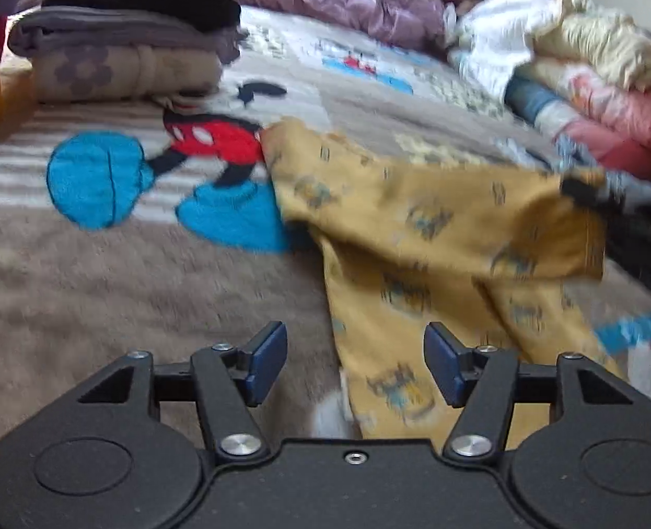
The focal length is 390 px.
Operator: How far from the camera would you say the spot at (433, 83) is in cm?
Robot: The spot at (433, 83) sits about 85.0 cm away.
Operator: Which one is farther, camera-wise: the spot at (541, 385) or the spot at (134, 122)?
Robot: That would be the spot at (134, 122).
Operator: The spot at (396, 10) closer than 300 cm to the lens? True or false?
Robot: True.
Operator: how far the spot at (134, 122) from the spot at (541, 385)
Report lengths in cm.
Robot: The distance is about 34.4 cm.
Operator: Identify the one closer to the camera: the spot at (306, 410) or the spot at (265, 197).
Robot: I'd say the spot at (306, 410).
